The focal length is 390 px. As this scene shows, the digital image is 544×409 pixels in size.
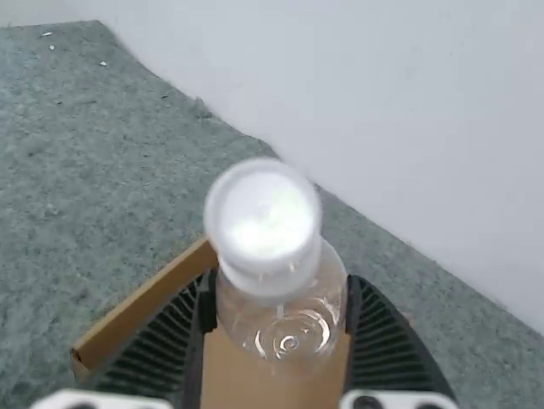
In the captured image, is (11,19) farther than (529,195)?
Yes

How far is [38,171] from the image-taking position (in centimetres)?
35.5

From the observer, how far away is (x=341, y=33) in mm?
367

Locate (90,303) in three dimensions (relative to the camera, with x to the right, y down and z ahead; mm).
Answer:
(-127, 70, 277)

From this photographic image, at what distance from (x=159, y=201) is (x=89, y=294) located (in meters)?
0.111

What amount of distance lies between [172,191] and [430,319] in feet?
0.879

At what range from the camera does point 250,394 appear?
26.0 cm

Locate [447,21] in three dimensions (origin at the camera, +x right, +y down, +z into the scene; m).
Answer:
(0.142, -0.148, 0.312)

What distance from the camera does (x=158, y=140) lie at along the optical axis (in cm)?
43.5

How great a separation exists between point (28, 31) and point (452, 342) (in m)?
0.631

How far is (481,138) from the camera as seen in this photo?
0.332 m

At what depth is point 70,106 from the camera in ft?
1.436

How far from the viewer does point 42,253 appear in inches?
11.65

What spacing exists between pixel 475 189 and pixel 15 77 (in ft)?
1.662

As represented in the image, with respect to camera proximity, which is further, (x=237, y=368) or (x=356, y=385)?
(x=237, y=368)

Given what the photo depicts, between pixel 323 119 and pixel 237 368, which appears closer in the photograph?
pixel 237 368

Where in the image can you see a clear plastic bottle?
(280, 329)

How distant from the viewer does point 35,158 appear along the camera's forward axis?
367 mm
